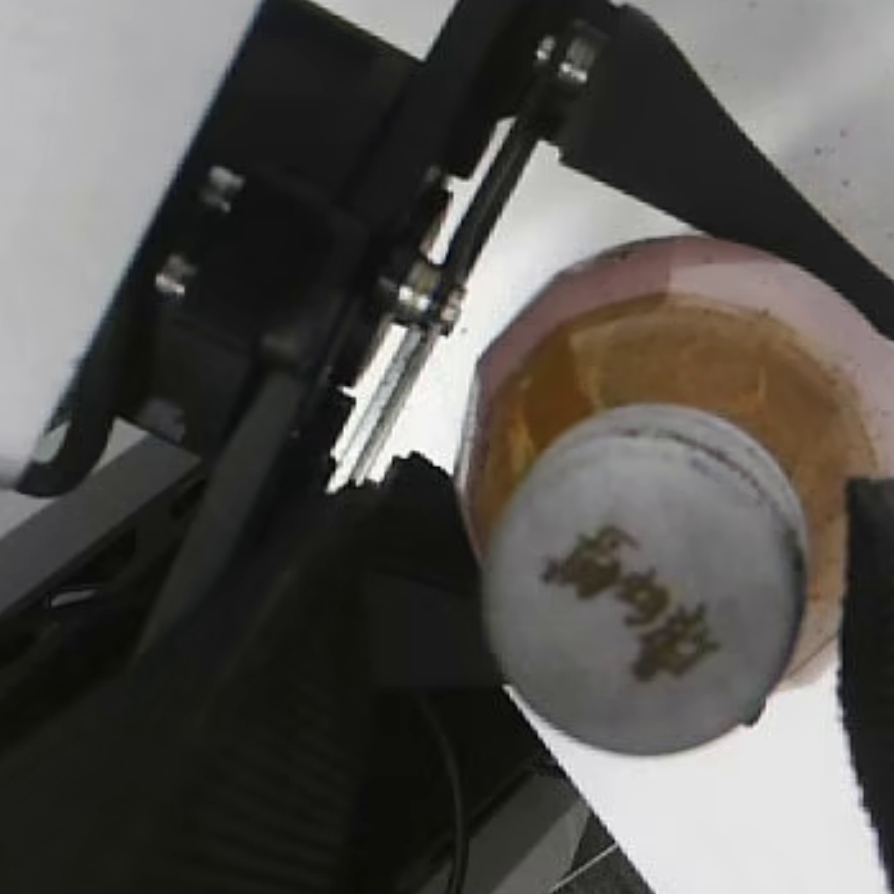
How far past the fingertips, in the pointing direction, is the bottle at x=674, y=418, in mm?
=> That'd be 6 mm.
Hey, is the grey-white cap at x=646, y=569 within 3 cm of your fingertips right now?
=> Yes
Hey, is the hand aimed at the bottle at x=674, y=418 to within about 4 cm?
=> Yes
